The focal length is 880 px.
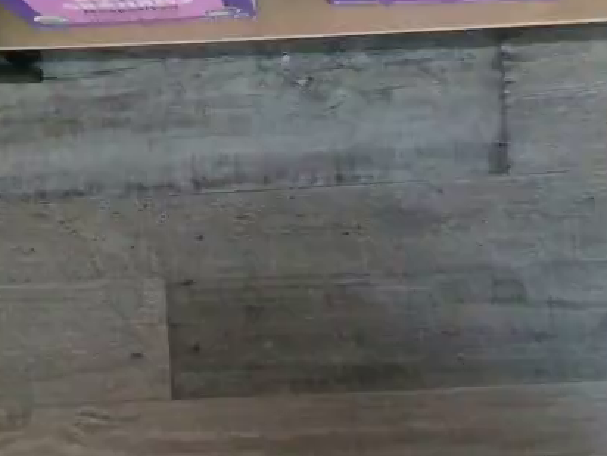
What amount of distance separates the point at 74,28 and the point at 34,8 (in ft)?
0.18

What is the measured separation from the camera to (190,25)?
551 mm

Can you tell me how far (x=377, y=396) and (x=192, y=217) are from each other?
178mm

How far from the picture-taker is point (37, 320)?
0.62 meters

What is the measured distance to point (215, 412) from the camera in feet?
2.00

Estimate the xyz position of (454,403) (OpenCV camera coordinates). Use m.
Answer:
(0.103, 0.119, 0.602)

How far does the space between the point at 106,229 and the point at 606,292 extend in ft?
1.13

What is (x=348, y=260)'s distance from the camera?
0.61 meters

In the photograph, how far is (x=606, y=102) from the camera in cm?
61.1

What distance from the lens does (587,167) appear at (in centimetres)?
60.9

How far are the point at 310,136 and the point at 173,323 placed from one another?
0.530 ft

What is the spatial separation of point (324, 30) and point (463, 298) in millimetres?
202

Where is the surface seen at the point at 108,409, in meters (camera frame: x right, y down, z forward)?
(-0.136, 0.126, 0.614)

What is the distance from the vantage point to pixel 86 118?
0.63m

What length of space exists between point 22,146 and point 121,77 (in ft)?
0.28

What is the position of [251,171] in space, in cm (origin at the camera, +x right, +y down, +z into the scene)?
(-3.6, -3.9, 61.9)

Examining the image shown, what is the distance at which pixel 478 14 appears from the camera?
1.805 ft

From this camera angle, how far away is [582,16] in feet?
1.80

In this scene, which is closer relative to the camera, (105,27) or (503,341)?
(105,27)
